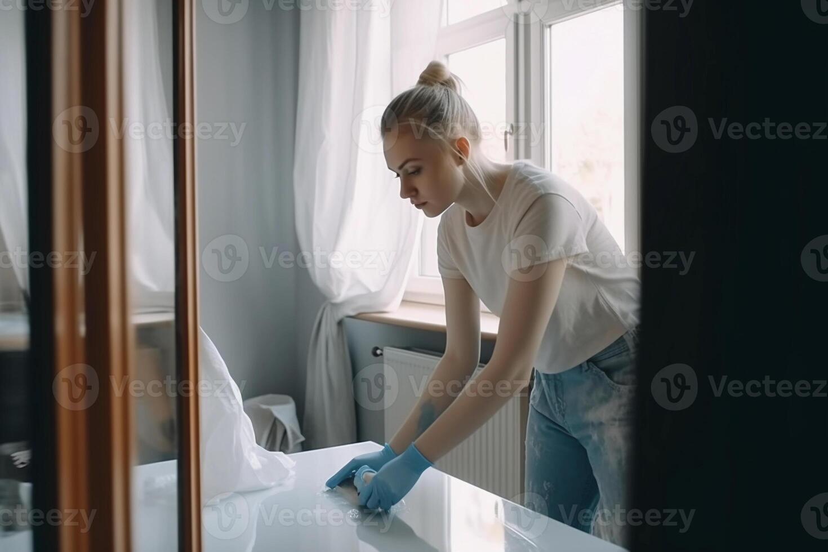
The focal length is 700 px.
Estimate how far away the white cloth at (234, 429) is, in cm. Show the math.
Edges: (202, 329), (205, 503)
Physical span ~ 24.0 cm
Span in pixels = sqrt((205 - 202)**2 + (503 - 329)**2) = 174 px
Distance = focal length * physical span / span in pixels = 700 * 24.0 / 174 = 96.6 cm
